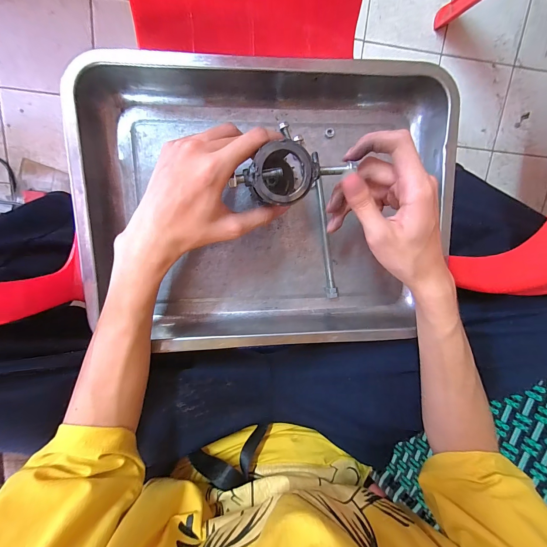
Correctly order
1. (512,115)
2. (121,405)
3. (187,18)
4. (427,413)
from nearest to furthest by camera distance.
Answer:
1. (121,405)
2. (187,18)
3. (427,413)
4. (512,115)

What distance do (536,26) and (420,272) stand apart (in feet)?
3.012

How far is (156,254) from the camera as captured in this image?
227mm

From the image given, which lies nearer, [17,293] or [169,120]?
[17,293]

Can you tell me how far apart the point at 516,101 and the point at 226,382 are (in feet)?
3.282

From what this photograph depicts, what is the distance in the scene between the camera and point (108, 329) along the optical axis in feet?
0.796

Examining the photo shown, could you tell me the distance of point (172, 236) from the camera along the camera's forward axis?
227 mm

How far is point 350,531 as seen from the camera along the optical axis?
0.769 ft

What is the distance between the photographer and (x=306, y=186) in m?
0.216

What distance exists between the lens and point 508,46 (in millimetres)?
686

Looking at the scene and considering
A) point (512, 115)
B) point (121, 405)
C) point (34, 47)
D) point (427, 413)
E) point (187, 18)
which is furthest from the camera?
point (512, 115)

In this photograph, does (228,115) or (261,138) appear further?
(228,115)

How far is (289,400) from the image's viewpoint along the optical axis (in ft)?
1.191

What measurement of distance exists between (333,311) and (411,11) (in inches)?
30.70

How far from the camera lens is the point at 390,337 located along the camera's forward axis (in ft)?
1.031

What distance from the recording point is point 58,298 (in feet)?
0.907

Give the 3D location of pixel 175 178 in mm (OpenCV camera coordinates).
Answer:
(-77, -74, 212)

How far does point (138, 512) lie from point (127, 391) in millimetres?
100

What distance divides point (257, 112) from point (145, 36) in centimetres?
13.2

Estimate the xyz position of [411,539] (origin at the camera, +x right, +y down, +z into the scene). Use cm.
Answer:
(12.8, 24.5, 25.0)

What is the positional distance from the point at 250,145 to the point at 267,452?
1.215 feet

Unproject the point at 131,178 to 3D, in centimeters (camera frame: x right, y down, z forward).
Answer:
(-15.9, -10.6, 30.2)

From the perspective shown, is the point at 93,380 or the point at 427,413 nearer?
the point at 93,380
